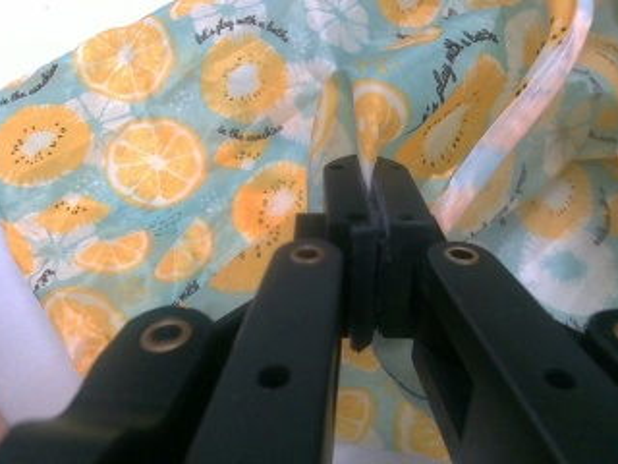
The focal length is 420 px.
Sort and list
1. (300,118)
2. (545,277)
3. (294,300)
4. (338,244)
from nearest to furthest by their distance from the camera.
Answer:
(294,300) < (338,244) < (545,277) < (300,118)

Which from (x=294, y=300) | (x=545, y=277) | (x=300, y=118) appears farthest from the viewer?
(x=300, y=118)

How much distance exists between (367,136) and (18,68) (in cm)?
22.7

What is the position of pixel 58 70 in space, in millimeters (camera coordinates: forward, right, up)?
(226, -131, 85)

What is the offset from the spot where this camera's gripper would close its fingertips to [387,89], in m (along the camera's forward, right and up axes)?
(0.031, 0.015, 0.043)

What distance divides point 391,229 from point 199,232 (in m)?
0.131

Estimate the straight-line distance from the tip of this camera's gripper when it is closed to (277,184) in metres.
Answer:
0.106

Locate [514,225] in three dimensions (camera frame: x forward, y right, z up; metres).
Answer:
(0.178, 0.090, 0.003)

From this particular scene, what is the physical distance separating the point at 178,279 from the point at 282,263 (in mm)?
121

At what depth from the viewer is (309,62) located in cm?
22.4

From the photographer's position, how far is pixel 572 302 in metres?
0.168

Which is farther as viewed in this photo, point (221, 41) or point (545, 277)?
point (221, 41)

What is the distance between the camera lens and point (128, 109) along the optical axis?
0.223 m

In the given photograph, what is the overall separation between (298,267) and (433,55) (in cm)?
10.4

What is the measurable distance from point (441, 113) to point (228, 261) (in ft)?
0.354

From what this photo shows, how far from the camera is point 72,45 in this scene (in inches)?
9.94

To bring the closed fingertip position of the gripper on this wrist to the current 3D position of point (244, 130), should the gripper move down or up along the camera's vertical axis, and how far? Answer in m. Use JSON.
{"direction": "up", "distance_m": 0.049}

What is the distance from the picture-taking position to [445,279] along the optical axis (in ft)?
0.235

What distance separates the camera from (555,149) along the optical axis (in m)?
0.155

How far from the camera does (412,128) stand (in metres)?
0.142

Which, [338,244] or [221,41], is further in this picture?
[221,41]

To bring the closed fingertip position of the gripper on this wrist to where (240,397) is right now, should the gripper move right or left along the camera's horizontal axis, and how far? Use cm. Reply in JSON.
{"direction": "left", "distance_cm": 1.9}

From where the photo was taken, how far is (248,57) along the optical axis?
0.226m

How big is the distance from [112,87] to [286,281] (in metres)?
0.201

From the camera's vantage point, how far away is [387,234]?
0.087m

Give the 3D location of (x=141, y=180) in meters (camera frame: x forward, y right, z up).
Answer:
(0.210, -0.081, 0.025)
